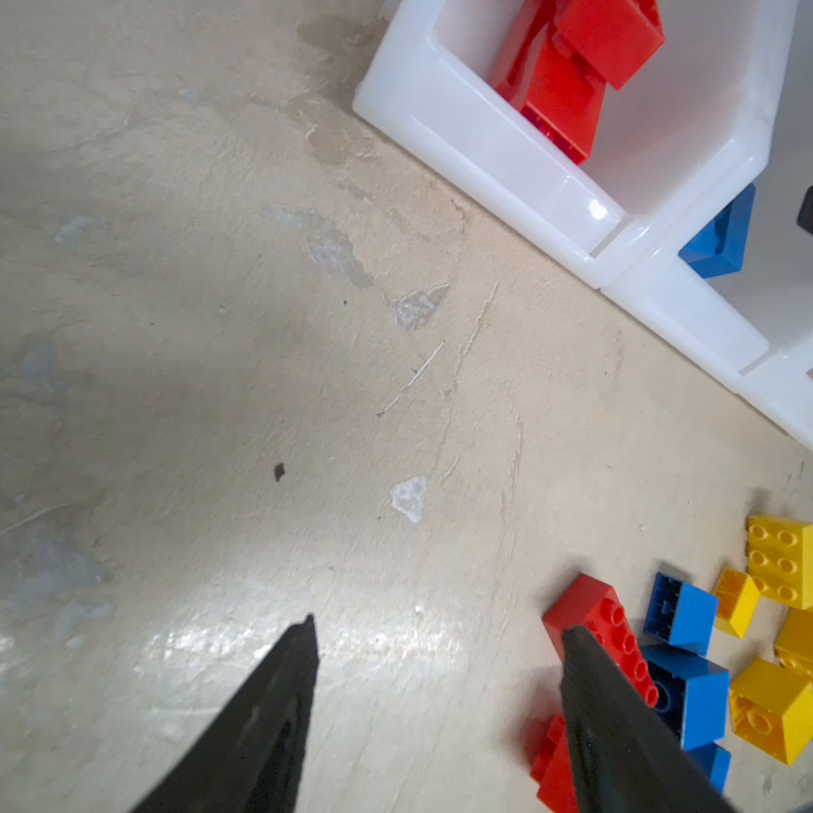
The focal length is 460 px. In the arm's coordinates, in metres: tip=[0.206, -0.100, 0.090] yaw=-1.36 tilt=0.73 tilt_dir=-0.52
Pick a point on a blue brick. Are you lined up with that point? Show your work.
Blue brick: pixel (714, 252)
Where the gripper would land, going straight down: (320, 558)
Error right in the image ~ 0.185 m
Error up in the image ~ 0.123 m
Image right, in the arm's axes = (cos(yaw), sin(yaw)) = (cos(-1.36), sin(-1.36)) = (0.209, -0.978)
Image up, in the arm's axes = (-sin(yaw), cos(yaw)) = (0.978, 0.209)
Move = error right * image right + error up * image up = 0.185 * (0.209, -0.978) + 0.123 * (0.978, 0.209) = (0.159, -0.155) m
Goal = tip + move = (0.206, -0.100) + (0.159, -0.155) = (0.365, -0.255) m
Distance to move = sqrt(0.159**2 + (-0.155)**2) = 0.222 m
Lined up (within 0.02 m)? 0.222 >= 0.02, so no
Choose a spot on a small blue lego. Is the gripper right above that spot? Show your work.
Small blue lego: pixel (682, 608)
Where the gripper would land, going straight down: (320, 558)
Error right in the image ~ 0.193 m
Error up in the image ~ -0.049 m
Image right, in the arm's axes = (cos(yaw), sin(yaw)) = (cos(-1.36), sin(-1.36)) = (0.209, -0.978)
Image up, in the arm's axes = (-sin(yaw), cos(yaw)) = (0.978, 0.209)
Move = error right * image right + error up * image up = 0.193 * (0.209, -0.978) + (-0.049) * (0.978, 0.209) = (-0.008, -0.199) m
Goal = tip + move = (0.206, -0.100) + (-0.008, -0.199) = (0.198, -0.299) m
Distance to move = sqrt((-0.008)**2 + (-0.199)**2) = 0.199 m
Lined up (within 0.02 m)? 0.199 >= 0.02, so no
